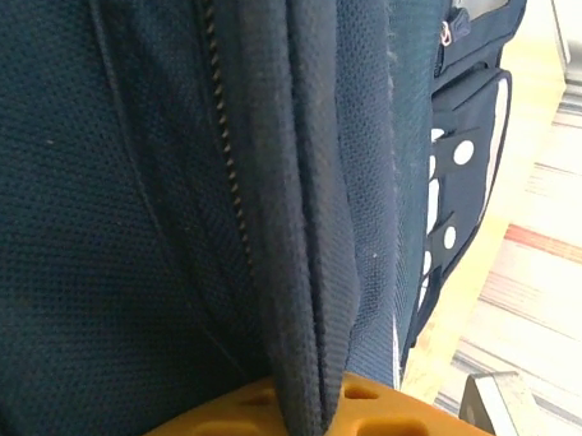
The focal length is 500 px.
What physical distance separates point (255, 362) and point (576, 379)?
2.542 ft

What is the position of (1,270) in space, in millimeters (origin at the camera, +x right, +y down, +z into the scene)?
(-36, 7, 62)

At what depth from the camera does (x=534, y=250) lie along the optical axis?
76.9cm

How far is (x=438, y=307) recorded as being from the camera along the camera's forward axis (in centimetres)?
61.6

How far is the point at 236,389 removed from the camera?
0.09m

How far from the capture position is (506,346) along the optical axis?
30.00 inches

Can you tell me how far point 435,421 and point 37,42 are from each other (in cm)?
7.2

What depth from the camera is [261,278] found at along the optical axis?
6.3 centimetres

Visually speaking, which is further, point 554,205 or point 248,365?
point 554,205

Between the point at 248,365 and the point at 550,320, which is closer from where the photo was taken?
the point at 248,365

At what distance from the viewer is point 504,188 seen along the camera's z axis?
25.78 inches

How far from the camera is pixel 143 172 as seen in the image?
0.222ft

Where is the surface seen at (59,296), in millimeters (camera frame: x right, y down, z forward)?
(-31, 10, 67)

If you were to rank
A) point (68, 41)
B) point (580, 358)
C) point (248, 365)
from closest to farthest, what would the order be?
point (68, 41)
point (248, 365)
point (580, 358)

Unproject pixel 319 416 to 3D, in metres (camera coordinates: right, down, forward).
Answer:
(0.004, 0.027, 0.068)

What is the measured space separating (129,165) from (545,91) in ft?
2.32

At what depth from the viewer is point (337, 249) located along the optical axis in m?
0.07

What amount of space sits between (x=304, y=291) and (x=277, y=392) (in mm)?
17

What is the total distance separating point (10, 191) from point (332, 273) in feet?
0.13

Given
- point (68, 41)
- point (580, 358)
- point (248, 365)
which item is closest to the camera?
point (68, 41)

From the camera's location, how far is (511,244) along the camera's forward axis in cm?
78.9

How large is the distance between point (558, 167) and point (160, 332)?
830mm

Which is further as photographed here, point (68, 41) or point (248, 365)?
point (248, 365)
